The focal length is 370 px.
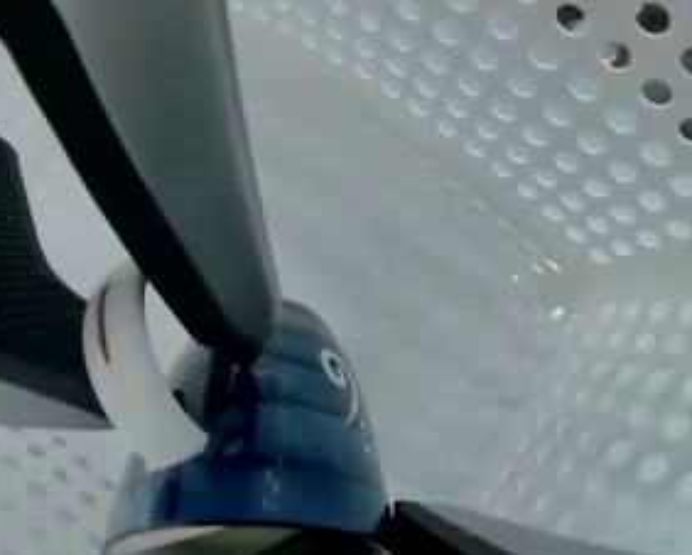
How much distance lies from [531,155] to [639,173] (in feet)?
0.141

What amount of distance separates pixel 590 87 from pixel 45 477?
0.937ft

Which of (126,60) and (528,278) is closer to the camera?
(126,60)

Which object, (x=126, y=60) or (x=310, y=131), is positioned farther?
(x=310, y=131)

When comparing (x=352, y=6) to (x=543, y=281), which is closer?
(x=352, y=6)

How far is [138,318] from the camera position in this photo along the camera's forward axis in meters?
0.066

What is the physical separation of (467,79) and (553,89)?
3.4 cm

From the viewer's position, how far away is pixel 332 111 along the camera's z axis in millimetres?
181

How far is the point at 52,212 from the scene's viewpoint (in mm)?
179

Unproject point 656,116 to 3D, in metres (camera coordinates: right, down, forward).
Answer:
(0.091, -0.052, 0.087)

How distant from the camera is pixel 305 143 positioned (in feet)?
0.595

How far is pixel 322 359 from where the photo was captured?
0.107m

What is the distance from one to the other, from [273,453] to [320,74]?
174mm

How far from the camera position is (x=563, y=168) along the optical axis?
130 millimetres

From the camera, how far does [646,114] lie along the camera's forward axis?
89 mm

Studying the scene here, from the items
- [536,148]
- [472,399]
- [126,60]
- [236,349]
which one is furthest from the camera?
[472,399]

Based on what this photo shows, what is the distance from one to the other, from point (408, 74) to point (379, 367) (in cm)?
13.0

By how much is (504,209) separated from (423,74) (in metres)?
0.073

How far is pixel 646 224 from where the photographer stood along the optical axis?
0.115 m

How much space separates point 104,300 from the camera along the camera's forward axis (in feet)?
0.221

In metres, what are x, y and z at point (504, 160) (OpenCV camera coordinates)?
(0.067, -0.052, 0.151)

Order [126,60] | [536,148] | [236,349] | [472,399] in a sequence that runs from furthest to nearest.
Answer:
[472,399], [536,148], [236,349], [126,60]

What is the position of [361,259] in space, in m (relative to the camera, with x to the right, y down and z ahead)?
(0.007, -0.009, 0.176)
